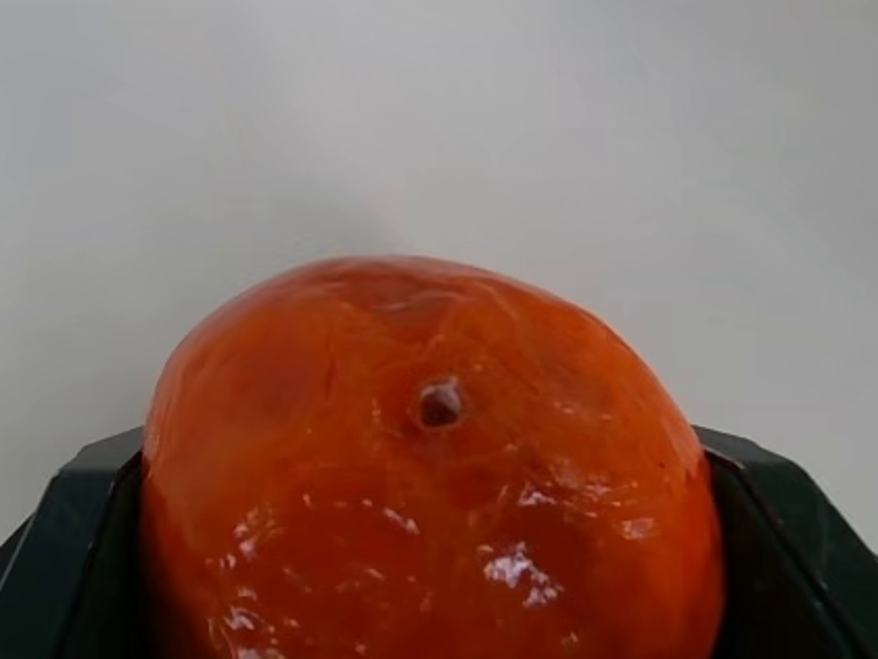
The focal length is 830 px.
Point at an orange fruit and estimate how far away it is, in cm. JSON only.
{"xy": [433, 528], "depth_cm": 6.4}
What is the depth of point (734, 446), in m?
0.082
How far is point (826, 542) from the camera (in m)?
0.068
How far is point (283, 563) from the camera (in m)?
0.065
